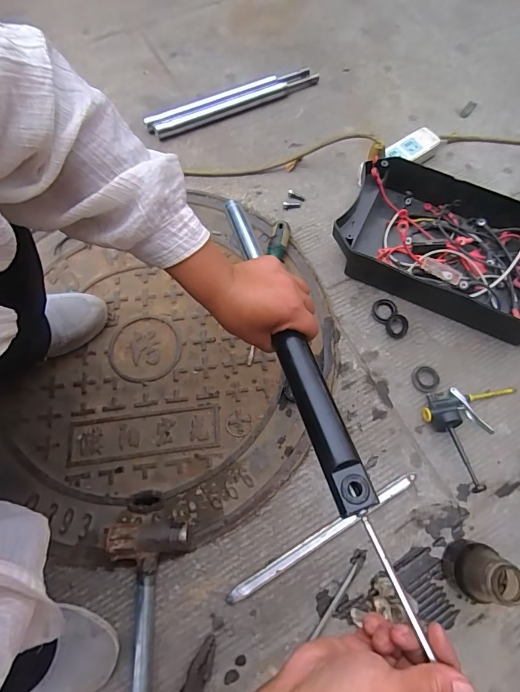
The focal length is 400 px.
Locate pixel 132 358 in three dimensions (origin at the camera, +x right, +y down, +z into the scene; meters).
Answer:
(-0.197, 0.018, 0.652)

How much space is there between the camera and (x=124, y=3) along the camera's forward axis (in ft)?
3.33

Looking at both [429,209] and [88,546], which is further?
[429,209]

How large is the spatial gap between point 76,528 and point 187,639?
204mm

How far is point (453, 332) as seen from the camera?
632 millimetres

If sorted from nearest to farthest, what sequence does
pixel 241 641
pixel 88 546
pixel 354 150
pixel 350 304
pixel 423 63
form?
pixel 241 641
pixel 88 546
pixel 350 304
pixel 354 150
pixel 423 63

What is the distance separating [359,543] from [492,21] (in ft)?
4.08

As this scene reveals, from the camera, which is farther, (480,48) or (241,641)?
(480,48)

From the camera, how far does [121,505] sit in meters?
0.58

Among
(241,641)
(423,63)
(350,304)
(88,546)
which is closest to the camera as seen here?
(241,641)

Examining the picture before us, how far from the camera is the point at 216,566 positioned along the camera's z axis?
540mm

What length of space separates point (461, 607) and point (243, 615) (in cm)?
28.3

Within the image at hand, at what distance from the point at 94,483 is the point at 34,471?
0.09m

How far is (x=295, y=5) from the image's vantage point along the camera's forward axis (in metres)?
0.96

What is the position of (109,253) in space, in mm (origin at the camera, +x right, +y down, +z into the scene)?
(-256, -163, 712)

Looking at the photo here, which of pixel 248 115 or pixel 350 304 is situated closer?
pixel 350 304

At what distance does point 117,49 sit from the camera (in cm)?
91.7

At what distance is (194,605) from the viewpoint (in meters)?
0.53

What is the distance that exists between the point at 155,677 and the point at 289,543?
213mm

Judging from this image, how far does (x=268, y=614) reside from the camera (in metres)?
0.52

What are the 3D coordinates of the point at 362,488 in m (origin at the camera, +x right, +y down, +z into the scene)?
(0.089, 0.120, 0.335)

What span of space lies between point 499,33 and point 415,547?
118.8 centimetres

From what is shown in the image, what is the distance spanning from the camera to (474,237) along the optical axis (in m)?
0.65
